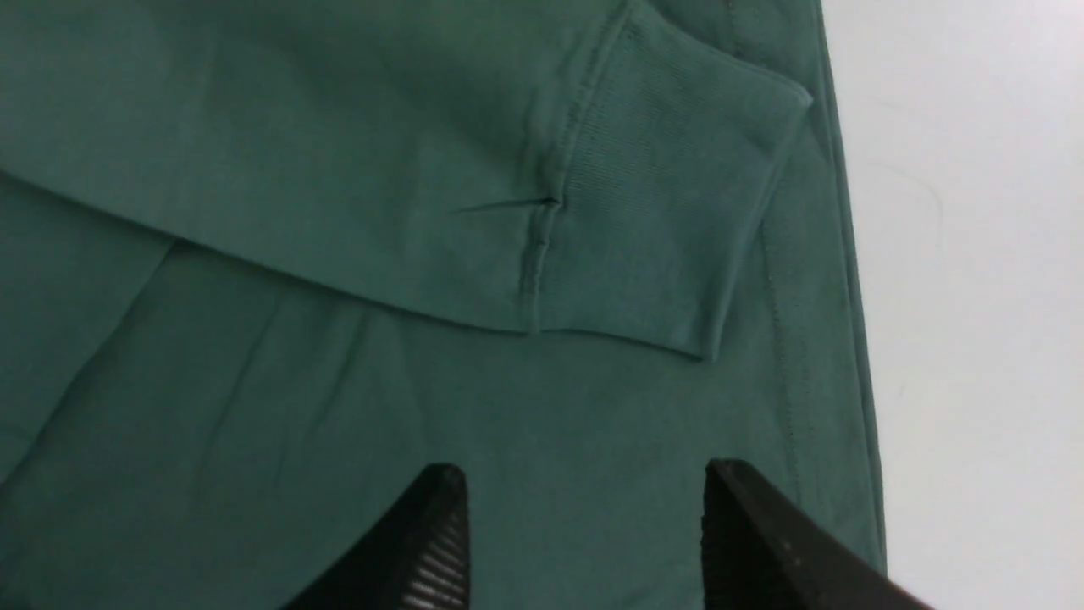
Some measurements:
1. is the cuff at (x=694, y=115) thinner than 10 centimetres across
yes
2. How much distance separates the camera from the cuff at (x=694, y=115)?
223 millimetres
